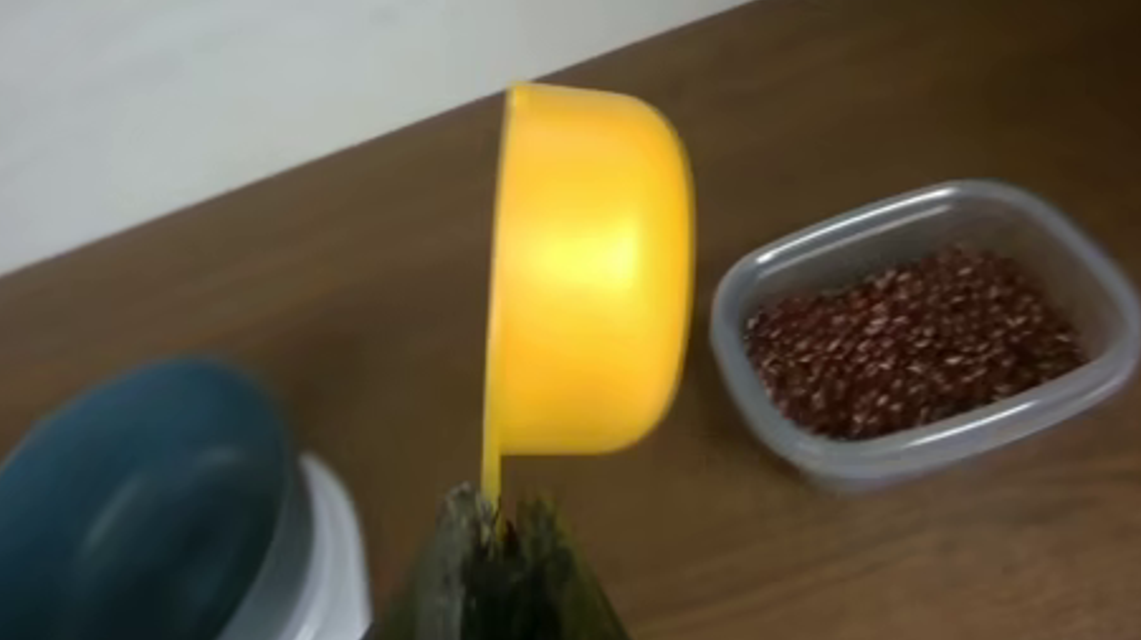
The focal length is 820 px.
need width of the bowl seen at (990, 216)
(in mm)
Approximately 165 mm.
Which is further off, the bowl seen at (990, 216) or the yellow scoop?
The bowl.
